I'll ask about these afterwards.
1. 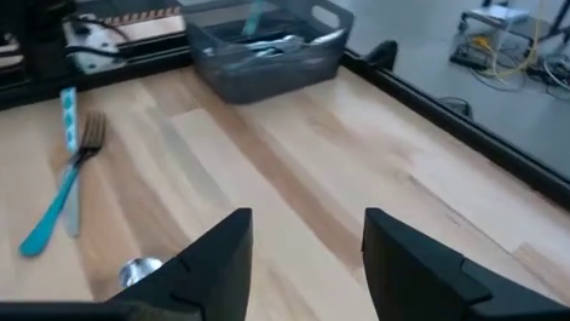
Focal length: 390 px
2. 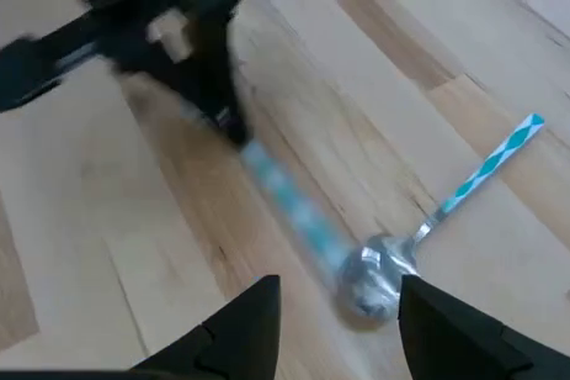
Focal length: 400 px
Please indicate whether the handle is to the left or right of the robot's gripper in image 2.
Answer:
right
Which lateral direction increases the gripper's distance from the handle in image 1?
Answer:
right
